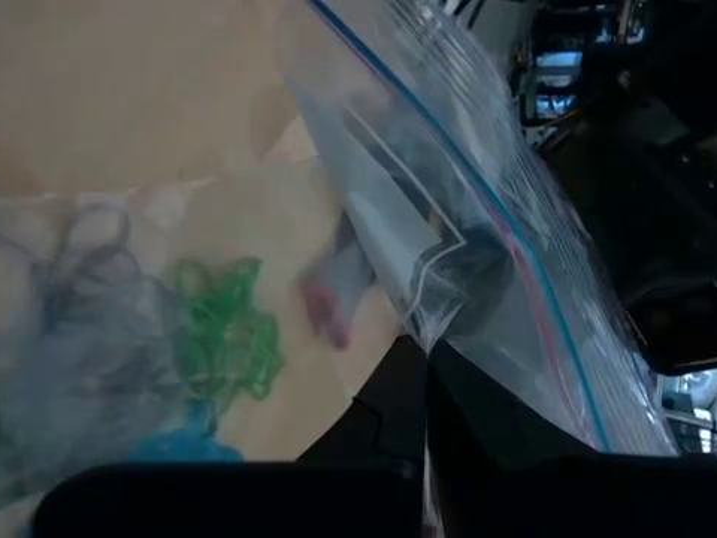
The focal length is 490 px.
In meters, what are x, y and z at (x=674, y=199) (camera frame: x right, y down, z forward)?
(0.087, -0.019, 0.129)

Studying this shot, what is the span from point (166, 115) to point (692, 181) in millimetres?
248

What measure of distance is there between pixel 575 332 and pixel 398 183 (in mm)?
65

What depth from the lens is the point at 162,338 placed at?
286 millimetres

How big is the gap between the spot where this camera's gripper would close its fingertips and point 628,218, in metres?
0.080

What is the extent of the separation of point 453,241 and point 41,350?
0.671 ft

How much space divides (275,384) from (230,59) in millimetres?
246

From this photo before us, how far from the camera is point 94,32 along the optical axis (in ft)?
0.740

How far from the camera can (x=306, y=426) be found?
1.496 feet

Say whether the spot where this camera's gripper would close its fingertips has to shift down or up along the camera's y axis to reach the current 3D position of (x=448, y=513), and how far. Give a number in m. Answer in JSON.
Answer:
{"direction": "down", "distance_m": 0.021}

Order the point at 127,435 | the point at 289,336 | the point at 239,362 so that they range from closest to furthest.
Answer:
the point at 127,435 → the point at 239,362 → the point at 289,336

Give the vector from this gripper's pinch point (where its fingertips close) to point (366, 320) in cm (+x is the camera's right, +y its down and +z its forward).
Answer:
(-0.4, 3.8, 43.0)

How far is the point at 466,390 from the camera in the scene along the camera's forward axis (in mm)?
74

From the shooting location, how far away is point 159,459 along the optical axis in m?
0.281

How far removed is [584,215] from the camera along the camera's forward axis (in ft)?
0.480

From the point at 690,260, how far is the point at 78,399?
266 mm

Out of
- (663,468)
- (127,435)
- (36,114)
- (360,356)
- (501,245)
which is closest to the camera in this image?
(663,468)

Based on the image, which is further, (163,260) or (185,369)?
(185,369)

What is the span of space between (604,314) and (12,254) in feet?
0.760

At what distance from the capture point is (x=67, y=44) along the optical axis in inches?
8.50

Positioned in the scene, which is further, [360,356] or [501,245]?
[360,356]

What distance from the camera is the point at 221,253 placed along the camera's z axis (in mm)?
322

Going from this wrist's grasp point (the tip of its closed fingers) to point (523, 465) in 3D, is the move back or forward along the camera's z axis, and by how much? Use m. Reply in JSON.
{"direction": "back", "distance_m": 0.056}

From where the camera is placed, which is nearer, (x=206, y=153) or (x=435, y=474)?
(x=435, y=474)

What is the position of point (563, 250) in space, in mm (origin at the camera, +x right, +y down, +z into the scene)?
(59, -5, 136)

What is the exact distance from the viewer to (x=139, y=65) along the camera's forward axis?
0.815 ft

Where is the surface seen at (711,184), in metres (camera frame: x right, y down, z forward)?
(0.099, -0.024, 0.132)
